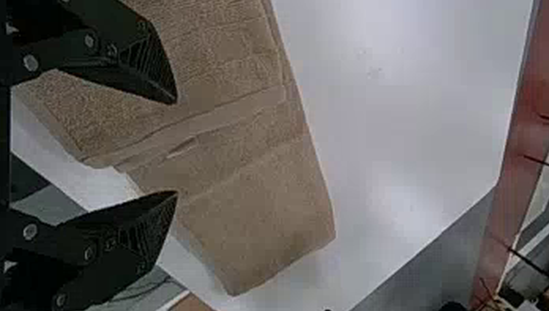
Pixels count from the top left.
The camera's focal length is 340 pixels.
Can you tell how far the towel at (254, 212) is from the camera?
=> 38.5cm.
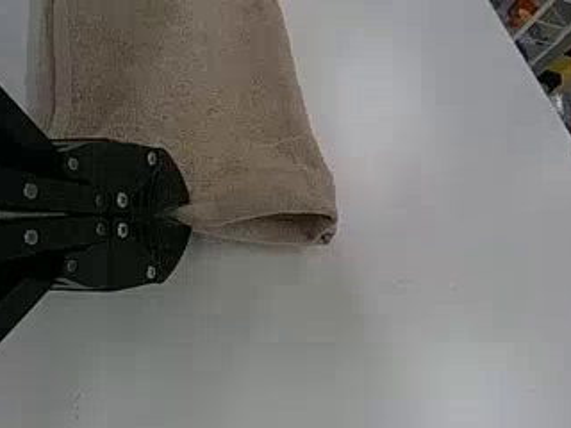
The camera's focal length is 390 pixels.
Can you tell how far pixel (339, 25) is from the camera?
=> 38.0cm.
